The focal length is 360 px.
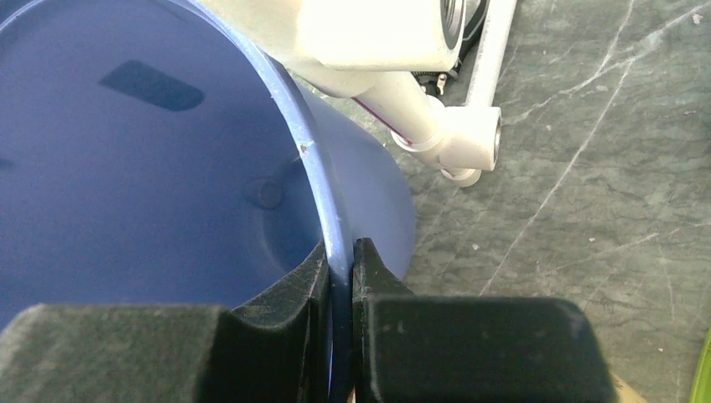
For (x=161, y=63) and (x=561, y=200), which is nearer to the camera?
(x=161, y=63)

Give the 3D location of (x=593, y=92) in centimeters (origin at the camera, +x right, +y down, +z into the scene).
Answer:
(21.0, -9.7, 32.7)

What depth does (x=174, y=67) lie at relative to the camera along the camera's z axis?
0.197m

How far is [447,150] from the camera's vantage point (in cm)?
21.3

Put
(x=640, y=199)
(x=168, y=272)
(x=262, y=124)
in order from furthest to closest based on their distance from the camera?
(x=640, y=199) → (x=168, y=272) → (x=262, y=124)

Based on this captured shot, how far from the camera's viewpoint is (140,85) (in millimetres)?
205

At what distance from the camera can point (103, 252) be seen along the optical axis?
24.2 centimetres

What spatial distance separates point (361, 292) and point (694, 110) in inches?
13.99

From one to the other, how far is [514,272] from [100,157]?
0.338 m

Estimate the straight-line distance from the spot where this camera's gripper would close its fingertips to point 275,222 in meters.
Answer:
0.139

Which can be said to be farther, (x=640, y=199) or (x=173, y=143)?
(x=640, y=199)

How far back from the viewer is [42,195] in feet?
0.718

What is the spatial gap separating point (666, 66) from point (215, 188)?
1.255 feet

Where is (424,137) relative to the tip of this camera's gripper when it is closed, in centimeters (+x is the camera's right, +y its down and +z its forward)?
(3.9, -5.2, 4.5)

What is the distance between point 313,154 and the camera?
113 millimetres

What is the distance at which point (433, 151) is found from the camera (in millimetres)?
212

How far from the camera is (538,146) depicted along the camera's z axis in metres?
0.340

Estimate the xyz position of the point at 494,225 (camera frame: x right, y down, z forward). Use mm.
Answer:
(127, 24, 348)

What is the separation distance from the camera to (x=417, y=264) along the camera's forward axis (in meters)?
0.374

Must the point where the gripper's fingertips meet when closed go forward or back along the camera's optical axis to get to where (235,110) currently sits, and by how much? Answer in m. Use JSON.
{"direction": "forward", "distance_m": 0.079}

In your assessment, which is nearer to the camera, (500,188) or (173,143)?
(173,143)

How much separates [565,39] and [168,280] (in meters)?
0.402

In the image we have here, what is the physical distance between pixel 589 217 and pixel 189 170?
327 mm

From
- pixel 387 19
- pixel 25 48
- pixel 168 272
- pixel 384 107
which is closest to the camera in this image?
pixel 387 19

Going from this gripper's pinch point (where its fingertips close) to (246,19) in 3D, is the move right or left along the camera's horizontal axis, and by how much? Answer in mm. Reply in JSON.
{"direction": "left", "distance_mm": 20}

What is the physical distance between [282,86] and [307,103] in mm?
14

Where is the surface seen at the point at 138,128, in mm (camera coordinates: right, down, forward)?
(-140, -45, 226)
